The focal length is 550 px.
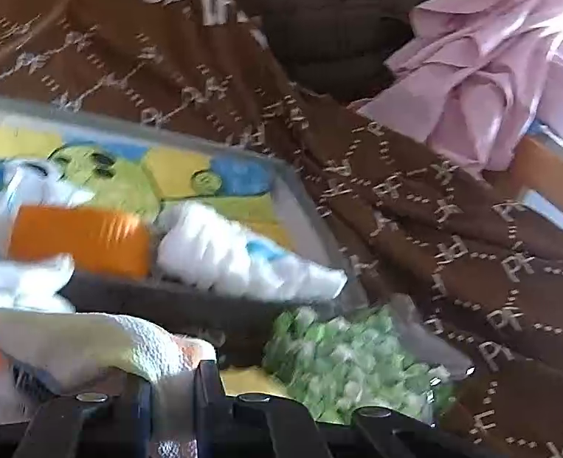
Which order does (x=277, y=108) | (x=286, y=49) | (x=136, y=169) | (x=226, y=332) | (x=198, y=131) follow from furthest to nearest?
1. (x=286, y=49)
2. (x=277, y=108)
3. (x=198, y=131)
4. (x=136, y=169)
5. (x=226, y=332)

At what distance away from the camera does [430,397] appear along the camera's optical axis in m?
0.323

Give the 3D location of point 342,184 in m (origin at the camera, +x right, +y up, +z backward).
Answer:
(0.069, 0.049, -0.615)

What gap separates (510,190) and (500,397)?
0.344 m

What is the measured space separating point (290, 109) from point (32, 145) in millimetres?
326

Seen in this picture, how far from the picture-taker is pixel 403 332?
38.0 cm

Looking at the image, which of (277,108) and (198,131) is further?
(277,108)

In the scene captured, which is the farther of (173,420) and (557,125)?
(557,125)

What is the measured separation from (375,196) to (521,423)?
0.997 feet

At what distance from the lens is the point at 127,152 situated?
549 millimetres

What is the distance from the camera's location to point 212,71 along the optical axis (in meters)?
0.695

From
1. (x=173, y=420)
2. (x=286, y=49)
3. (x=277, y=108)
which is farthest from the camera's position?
(x=286, y=49)

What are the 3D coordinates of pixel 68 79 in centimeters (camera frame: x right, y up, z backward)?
(-23.7, 17.3, -57.9)

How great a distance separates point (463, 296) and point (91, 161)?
375 millimetres

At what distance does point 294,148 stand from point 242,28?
20.8 cm

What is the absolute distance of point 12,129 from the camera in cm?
50.1

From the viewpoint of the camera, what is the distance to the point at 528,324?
44.2 cm

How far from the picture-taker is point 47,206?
33.5 centimetres

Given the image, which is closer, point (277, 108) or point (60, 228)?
point (60, 228)

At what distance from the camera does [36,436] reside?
7.9 centimetres

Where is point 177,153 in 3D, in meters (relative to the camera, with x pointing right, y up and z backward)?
(-0.110, 0.081, -0.581)

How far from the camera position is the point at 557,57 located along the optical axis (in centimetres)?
65.6

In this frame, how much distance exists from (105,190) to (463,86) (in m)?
0.456
